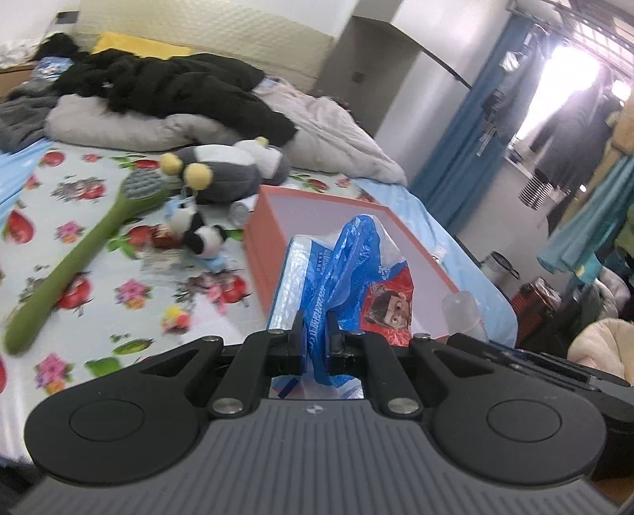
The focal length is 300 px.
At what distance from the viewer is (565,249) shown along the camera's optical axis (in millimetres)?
1030

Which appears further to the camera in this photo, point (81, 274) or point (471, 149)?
point (471, 149)

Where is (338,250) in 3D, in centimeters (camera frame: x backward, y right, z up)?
(-17.5, 1.2, -0.1)

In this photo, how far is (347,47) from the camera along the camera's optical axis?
1.94 meters

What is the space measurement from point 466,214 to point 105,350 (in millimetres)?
2708

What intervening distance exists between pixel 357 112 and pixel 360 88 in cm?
22.6

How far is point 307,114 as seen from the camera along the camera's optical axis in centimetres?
124.3

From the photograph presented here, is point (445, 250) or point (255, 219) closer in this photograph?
point (255, 219)

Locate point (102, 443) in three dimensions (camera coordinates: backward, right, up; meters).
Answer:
(-0.038, -0.043, -0.039)

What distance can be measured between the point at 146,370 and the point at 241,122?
0.77m

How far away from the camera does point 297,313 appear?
0.460 ft

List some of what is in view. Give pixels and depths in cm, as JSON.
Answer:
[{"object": "box", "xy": [258, 238], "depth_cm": 49.3}, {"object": "grey penguin plush", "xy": [230, 174], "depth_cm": 54.6}, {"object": "small panda plush", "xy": [198, 234], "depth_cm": 44.0}, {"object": "long green brush", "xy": [79, 254], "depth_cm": 34.0}]

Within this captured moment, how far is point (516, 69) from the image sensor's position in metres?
1.14

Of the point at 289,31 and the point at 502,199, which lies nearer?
the point at 289,31

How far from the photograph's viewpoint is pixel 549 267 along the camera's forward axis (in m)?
1.12

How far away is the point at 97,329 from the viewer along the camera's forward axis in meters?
0.30

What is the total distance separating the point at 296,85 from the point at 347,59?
0.49 metres

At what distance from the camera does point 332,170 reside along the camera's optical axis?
99.2 centimetres
